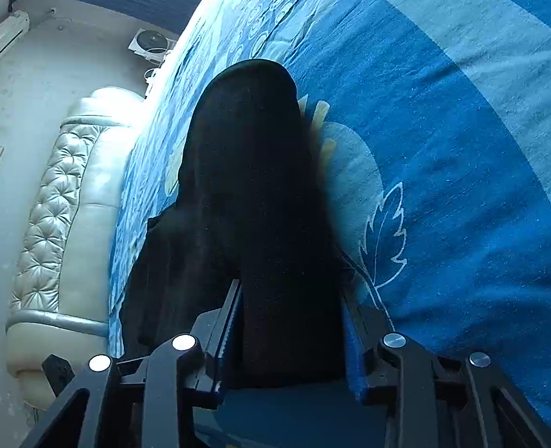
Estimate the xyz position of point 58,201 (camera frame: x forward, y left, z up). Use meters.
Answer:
(1.264, 1.193, 0.111)

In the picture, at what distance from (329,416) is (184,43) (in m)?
1.303

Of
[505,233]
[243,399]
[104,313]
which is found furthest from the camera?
[104,313]

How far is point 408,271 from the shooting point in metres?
0.090

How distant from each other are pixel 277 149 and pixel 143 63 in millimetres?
2976

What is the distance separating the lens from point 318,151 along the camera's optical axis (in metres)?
0.143

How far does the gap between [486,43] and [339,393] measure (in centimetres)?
15.0

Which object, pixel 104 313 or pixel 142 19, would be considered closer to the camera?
pixel 104 313

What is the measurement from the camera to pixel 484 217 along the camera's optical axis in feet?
0.230

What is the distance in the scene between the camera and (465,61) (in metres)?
0.078

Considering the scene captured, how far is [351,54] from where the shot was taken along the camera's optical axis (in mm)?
132

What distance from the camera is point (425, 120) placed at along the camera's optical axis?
3.64 inches

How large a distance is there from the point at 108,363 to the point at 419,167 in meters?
0.119

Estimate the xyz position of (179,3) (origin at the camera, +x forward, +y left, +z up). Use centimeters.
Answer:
(217.3, 100.7, 219.3)

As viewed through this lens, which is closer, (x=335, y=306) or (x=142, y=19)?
(x=335, y=306)

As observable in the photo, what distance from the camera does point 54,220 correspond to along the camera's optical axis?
121.1 cm

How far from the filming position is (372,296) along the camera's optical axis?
0.101m

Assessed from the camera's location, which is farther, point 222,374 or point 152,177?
point 152,177

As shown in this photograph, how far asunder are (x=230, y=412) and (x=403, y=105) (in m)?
0.210

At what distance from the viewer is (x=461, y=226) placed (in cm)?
7.6

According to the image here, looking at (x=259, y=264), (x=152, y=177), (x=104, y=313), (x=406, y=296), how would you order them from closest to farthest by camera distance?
(x=406, y=296), (x=259, y=264), (x=152, y=177), (x=104, y=313)

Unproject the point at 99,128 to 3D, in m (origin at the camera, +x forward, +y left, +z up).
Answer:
(1.541, 1.136, 0.596)

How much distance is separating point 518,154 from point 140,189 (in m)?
0.908
